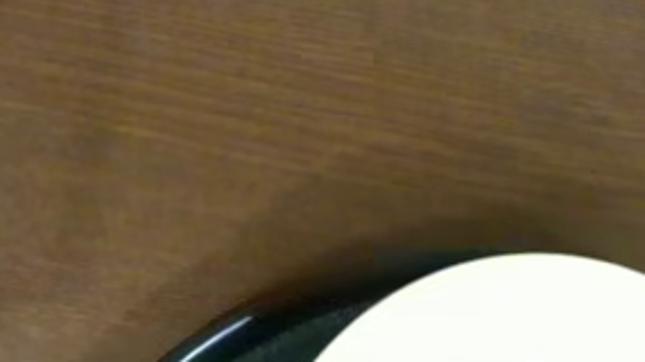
camera-to-surface at column 308, row 1 distance:
332 millimetres
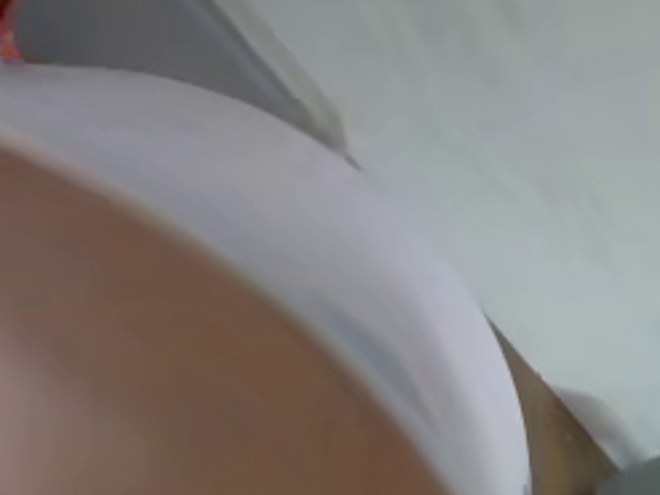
camera-to-surface at column 655, row 255 distance:
727 millimetres
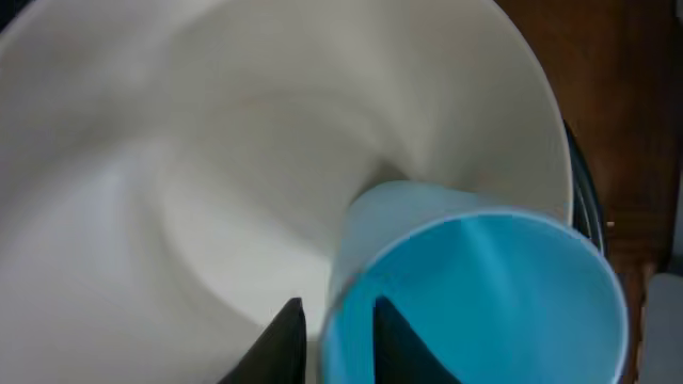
camera-to-surface at column 364, row 179 distance:
169 millimetres
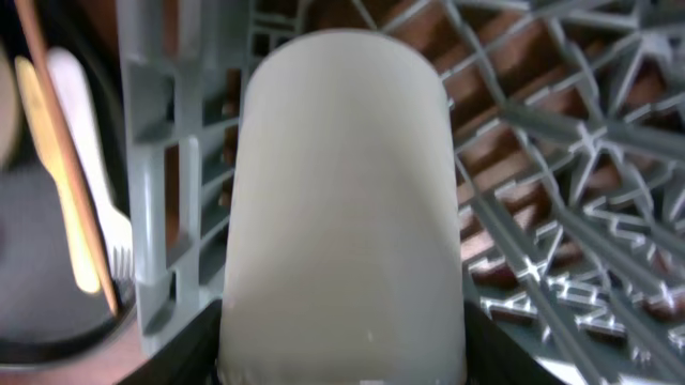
camera-to-surface at column 577, row 34 distance:
182 millimetres
